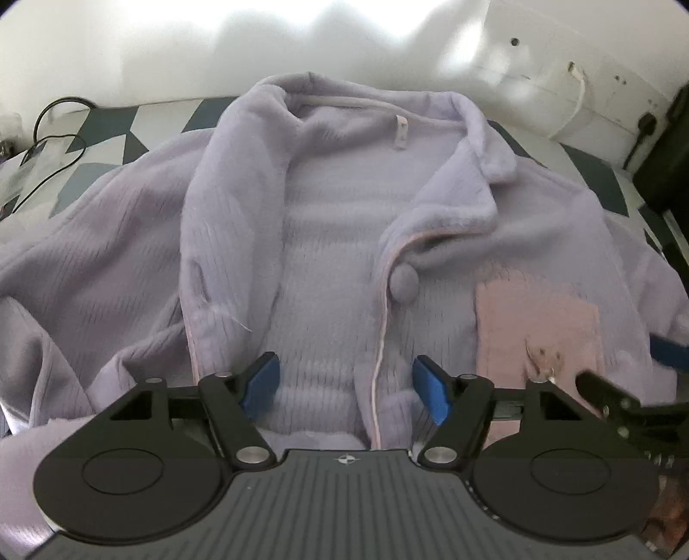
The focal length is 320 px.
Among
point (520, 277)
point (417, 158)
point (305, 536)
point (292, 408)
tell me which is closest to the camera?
point (305, 536)

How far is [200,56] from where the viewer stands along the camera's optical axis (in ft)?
0.82

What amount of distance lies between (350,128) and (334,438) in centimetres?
22.2

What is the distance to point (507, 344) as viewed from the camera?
0.17 meters

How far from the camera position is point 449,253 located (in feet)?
0.57

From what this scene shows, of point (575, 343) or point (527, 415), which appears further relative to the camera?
point (575, 343)

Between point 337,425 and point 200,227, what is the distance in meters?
0.12

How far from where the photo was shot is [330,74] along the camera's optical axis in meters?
0.29

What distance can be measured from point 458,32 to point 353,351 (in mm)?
310

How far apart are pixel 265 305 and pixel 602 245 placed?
0.27 m

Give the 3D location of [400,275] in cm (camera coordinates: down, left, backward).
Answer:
(-0.5, -2.7, -16.6)

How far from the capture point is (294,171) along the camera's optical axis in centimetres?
22.3

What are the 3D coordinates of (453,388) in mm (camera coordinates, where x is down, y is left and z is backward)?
(35, -36, -101)

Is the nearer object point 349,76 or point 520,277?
point 520,277

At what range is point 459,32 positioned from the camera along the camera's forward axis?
230mm

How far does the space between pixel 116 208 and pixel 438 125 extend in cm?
26.9

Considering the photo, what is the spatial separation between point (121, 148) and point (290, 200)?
20.9 centimetres

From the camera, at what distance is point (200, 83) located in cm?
27.8

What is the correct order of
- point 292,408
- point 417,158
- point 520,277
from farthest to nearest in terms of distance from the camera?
point 417,158 > point 520,277 > point 292,408

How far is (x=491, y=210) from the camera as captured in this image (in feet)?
0.62

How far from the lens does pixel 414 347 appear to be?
165 mm

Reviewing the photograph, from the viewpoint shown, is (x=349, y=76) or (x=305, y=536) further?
(x=349, y=76)

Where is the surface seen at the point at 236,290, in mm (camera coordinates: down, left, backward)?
(3, 51, -143)
